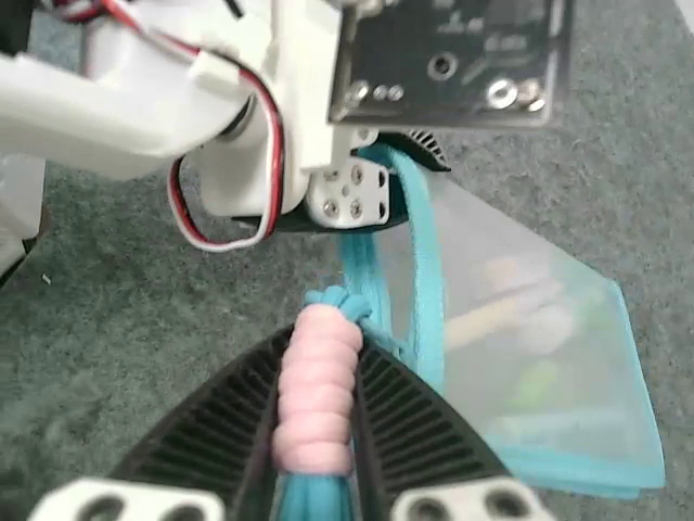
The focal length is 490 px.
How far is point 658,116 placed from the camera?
40.3cm

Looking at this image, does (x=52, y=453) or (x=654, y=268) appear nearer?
(x=52, y=453)

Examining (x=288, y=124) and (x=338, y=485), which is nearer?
(x=338, y=485)

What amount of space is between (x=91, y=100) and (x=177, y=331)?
0.163 m

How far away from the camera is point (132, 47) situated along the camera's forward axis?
0.105m

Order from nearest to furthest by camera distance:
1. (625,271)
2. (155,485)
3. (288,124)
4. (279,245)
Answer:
1. (155,485)
2. (288,124)
3. (279,245)
4. (625,271)

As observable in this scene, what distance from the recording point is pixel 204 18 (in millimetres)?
115

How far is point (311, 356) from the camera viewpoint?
0.365 ft

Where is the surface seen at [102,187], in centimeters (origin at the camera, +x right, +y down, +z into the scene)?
(-12.7, -3.7, 24.5)

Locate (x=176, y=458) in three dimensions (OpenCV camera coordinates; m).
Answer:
(-0.031, 0.033, 0.083)

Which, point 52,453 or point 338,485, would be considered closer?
point 338,485

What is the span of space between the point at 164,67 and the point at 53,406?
0.182 m

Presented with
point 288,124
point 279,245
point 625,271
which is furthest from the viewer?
point 625,271

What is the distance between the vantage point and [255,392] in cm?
10.4

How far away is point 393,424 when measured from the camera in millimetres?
96

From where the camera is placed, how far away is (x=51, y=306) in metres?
0.228

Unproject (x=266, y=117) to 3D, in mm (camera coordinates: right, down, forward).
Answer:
(-24, -38, 129)

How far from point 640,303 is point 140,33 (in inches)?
13.83

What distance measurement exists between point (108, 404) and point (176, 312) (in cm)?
5.1

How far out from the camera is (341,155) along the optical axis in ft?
0.419

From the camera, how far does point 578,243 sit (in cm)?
33.7

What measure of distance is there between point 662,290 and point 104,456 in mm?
366
